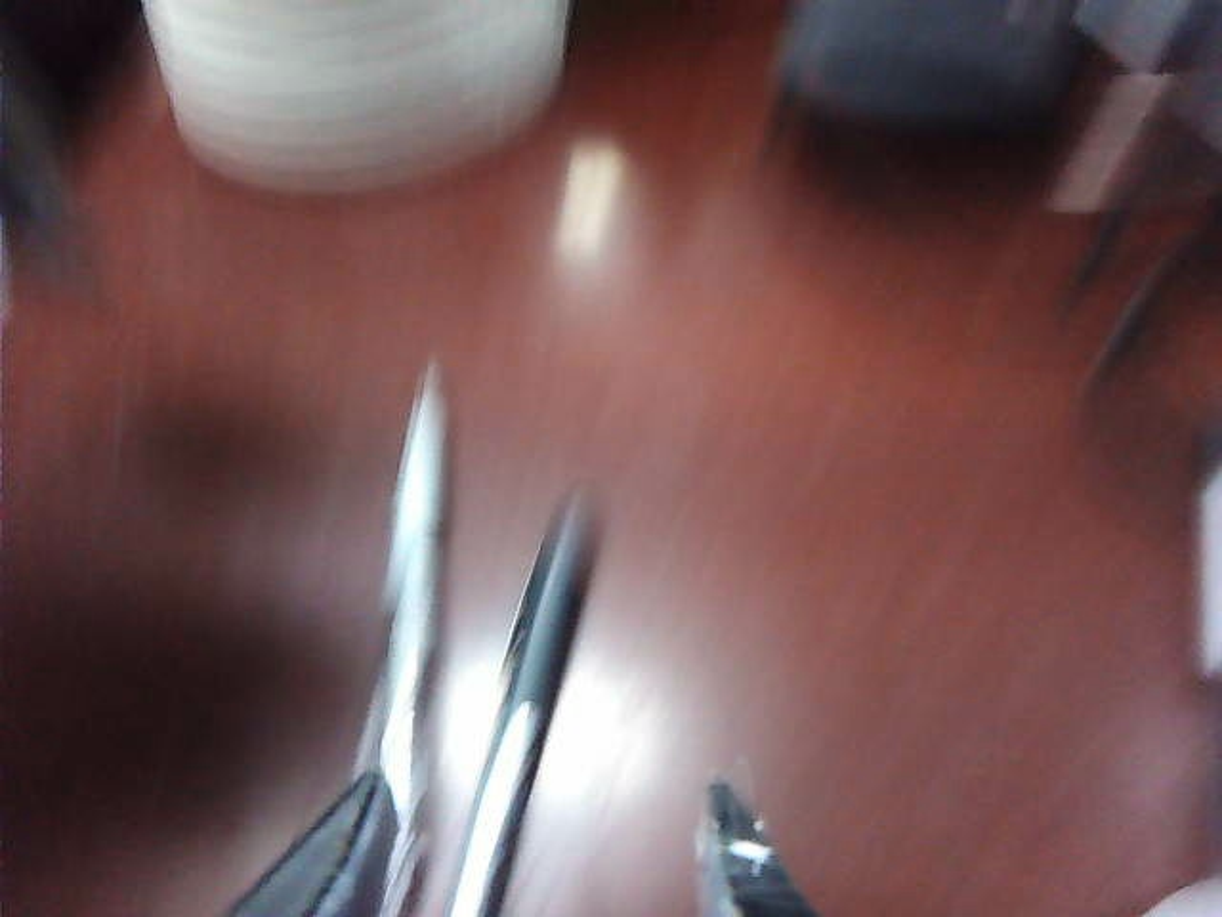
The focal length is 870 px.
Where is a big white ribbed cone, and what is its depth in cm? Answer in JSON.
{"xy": [354, 79], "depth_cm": 31.1}
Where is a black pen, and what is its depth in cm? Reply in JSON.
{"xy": [545, 633], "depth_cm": 22.5}
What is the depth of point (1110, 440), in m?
0.248
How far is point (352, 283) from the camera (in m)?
0.305
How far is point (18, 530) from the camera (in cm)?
25.8
